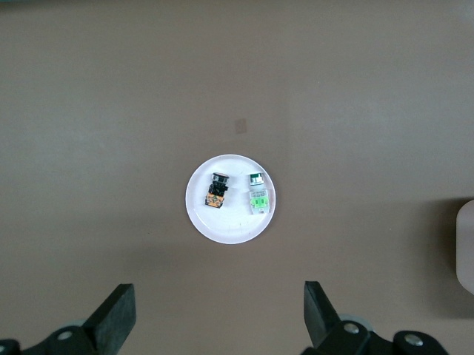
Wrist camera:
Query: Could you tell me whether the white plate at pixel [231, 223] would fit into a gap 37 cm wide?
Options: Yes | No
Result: Yes
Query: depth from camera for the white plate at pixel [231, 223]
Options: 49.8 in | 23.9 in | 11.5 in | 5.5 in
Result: 23.9 in
